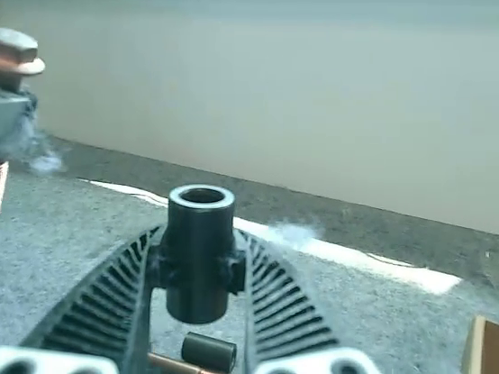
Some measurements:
From where the picture was taken, the upright sleeve is about 10.2 centimeters away.
The true length of the upright sleeve, not its pixel size, is 3.7 centimeters.
The upright sleeve measures 2.3 centimeters across.
